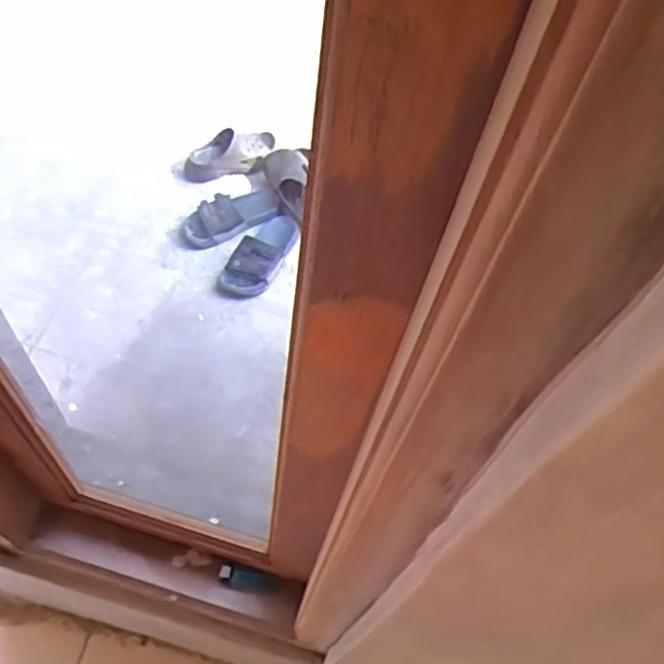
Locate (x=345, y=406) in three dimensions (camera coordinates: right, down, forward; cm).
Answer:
(0.8, 4.4, 40.4)

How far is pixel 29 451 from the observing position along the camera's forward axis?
2.498ft

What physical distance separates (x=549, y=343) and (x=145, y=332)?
1442 mm

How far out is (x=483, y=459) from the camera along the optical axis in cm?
27.4

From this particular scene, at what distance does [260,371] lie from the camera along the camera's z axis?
4.585ft

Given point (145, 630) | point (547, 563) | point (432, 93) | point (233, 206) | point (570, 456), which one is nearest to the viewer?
point (570, 456)

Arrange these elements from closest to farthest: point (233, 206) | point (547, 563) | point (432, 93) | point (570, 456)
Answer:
point (570, 456)
point (432, 93)
point (547, 563)
point (233, 206)

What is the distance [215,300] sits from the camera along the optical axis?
1573 mm

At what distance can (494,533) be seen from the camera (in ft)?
0.900

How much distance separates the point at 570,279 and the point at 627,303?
1.6cm

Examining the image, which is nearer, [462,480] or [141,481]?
[462,480]

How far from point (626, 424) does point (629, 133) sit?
3.09 inches

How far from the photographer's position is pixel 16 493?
0.840m

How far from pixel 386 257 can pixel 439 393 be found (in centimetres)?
8.0

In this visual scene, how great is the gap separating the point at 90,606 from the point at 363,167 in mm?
1273

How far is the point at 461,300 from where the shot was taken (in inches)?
8.01

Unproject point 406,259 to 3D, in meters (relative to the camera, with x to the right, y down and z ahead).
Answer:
(0.031, -0.031, 0.294)

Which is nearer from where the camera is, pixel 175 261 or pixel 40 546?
pixel 40 546

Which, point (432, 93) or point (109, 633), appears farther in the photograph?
point (109, 633)

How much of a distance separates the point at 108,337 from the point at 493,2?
1488 millimetres

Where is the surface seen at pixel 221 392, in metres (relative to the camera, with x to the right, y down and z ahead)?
(-0.227, 0.125, 1.409)

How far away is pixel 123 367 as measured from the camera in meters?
1.473

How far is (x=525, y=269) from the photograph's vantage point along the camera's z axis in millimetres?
176
